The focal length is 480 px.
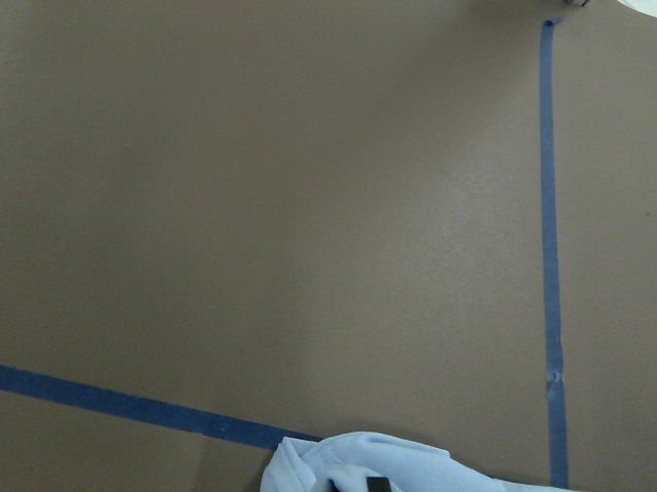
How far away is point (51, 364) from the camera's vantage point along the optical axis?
0.217m

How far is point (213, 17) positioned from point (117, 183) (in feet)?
0.458

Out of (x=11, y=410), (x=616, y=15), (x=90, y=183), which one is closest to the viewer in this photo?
(x=11, y=410)

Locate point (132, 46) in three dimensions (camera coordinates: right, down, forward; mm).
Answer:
(-123, -127, 298)

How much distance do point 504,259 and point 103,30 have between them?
0.286 meters

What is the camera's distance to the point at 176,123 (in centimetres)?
28.1

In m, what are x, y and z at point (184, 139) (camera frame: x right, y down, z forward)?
(-0.084, -0.063, 0.278)

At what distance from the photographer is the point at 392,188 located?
291 mm

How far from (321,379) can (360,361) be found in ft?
0.073

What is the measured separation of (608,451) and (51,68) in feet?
1.238

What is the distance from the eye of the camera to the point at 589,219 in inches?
12.20

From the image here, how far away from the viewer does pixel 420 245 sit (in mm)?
278

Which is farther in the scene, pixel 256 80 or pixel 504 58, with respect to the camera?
pixel 504 58

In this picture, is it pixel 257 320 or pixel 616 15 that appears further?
pixel 616 15

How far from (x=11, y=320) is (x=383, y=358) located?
0.586 feet

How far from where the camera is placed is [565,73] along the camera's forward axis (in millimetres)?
363

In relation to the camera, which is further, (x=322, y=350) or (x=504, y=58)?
(x=504, y=58)

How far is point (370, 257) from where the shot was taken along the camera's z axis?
26.9cm

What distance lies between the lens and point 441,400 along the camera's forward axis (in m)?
0.243

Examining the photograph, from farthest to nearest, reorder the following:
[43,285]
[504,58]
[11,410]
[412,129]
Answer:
[504,58]
[412,129]
[43,285]
[11,410]

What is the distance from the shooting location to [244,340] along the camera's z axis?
0.777ft

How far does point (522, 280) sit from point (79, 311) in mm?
239

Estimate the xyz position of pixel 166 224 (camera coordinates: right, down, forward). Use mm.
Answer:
(-86, -13, 254)
